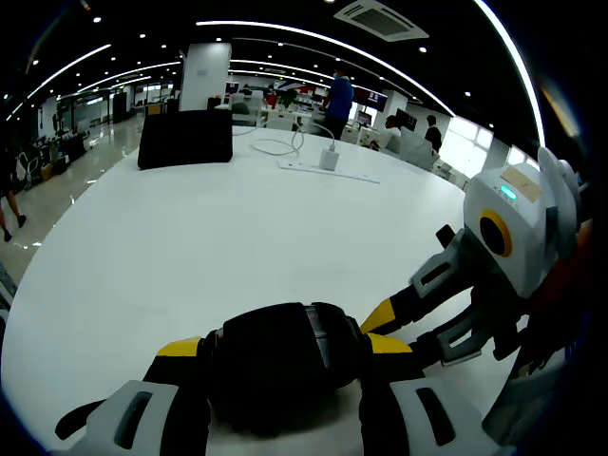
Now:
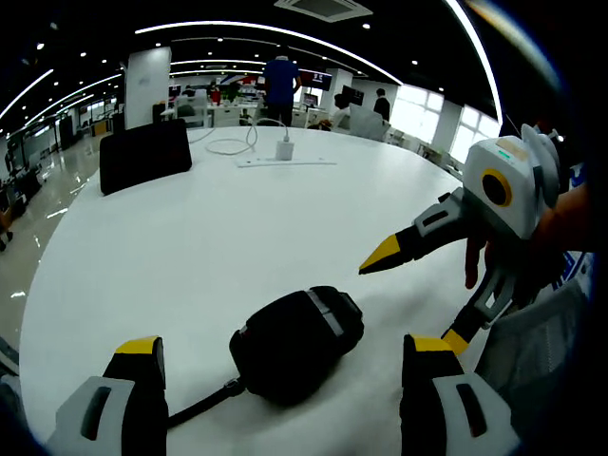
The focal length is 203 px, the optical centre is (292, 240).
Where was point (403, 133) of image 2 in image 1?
[450, 167]
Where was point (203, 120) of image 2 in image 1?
[256, 120]
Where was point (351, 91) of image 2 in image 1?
[405, 116]
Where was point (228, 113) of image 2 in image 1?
[282, 118]
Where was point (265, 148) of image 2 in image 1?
[309, 155]
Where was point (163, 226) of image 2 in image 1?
[188, 209]
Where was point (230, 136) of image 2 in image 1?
[276, 137]
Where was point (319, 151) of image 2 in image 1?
[364, 168]
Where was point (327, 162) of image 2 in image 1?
[370, 180]
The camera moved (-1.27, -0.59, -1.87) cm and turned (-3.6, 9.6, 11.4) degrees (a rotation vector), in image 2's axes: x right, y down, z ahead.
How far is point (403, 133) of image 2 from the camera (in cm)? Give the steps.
In image 1: (450, 167)
Lens distortion: too large to triangulate
Depth by eye ≈ 449.8 cm
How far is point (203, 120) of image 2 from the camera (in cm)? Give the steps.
In image 1: (256, 120)
Lens distortion: too large to triangulate
Depth by eye ≈ 235.6 cm
